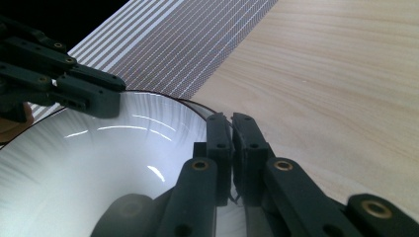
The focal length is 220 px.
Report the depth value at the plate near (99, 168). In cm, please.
17.3 cm.
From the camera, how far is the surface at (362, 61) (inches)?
6.4 in.
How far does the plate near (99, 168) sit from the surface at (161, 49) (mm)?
162 mm.
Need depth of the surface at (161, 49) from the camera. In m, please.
0.270 m.
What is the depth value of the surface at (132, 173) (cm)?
17.2 cm.
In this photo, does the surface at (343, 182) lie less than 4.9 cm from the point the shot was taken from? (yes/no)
No.
